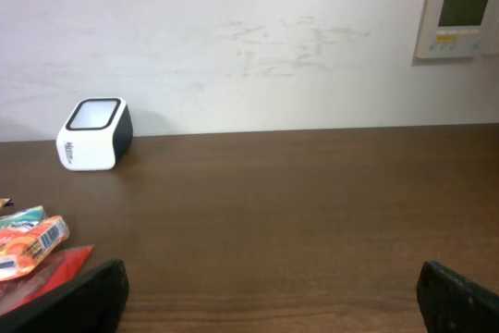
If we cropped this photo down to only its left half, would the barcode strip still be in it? yes
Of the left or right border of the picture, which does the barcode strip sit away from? right
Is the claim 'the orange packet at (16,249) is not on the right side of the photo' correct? yes
